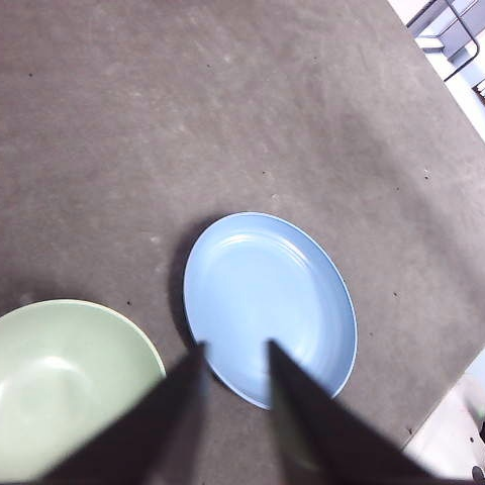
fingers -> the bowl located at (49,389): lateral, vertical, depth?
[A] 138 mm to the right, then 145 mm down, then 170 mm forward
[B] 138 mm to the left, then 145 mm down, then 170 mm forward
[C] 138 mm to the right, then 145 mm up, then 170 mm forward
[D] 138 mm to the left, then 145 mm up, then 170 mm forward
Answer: [B] 138 mm to the left, then 145 mm down, then 170 mm forward
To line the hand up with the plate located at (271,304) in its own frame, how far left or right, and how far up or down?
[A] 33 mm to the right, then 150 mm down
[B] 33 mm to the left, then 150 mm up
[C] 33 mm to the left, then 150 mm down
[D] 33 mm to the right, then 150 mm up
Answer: [A] 33 mm to the right, then 150 mm down
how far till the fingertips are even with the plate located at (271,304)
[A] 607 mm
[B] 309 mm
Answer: [B] 309 mm
